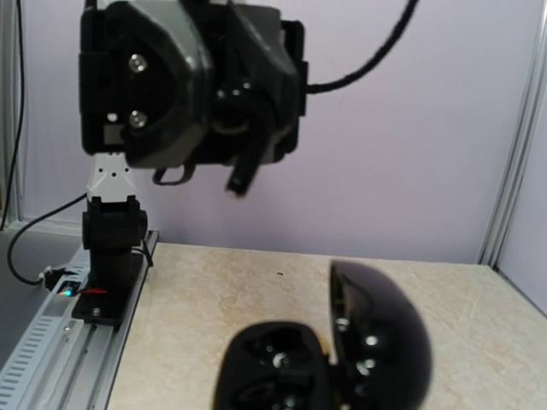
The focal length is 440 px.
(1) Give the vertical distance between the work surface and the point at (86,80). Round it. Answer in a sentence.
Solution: It's 34 cm up.
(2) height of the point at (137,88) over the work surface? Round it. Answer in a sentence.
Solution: Its height is 34 cm.
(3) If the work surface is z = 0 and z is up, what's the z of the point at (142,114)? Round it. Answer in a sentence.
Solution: Its height is 33 cm.
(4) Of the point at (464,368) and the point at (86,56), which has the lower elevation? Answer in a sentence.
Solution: The point at (464,368) is lower.
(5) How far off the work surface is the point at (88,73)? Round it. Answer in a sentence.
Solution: Its height is 34 cm.
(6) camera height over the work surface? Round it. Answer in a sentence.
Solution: The camera is at 36 cm.
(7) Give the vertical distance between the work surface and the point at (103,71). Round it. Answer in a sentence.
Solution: It's 34 cm up.
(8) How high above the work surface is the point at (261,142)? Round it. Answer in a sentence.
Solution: It's 34 cm up.
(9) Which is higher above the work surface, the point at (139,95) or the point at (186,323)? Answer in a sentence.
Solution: It's the point at (139,95).
